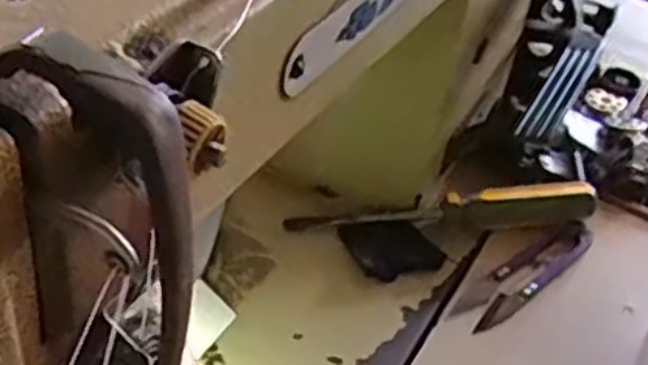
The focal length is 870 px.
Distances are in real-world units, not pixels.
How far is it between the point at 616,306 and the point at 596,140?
0.12 m

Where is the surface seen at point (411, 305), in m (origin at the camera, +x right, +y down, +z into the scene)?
(0.044, 0.062, 0.435)

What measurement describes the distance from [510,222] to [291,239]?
0.12 meters

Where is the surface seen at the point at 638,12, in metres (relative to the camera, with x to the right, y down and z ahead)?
(0.224, -0.120, 0.639)

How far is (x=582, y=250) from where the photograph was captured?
1.559ft

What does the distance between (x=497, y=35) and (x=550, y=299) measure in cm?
15.0

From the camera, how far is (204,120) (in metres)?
0.17

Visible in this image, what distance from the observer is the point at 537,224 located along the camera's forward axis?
0.48m

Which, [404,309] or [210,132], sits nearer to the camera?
[210,132]

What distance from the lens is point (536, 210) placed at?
481 mm

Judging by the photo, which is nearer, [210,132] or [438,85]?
[210,132]

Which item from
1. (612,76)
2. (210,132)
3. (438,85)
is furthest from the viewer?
(612,76)

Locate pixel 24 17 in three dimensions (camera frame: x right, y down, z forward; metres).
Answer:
(-0.061, -0.034, 0.178)

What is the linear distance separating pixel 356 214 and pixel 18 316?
30.4 centimetres

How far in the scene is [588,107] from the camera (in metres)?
0.58

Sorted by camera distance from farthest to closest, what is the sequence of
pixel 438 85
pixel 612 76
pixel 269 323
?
pixel 612 76 → pixel 438 85 → pixel 269 323

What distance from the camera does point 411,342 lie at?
0.42 meters

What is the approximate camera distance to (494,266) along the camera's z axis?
459 mm

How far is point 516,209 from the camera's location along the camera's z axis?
1.570 feet

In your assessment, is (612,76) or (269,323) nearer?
(269,323)

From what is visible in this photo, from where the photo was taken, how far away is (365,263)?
1.464ft

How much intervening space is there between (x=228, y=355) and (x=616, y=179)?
0.26m

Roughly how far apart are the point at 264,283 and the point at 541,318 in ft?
0.47
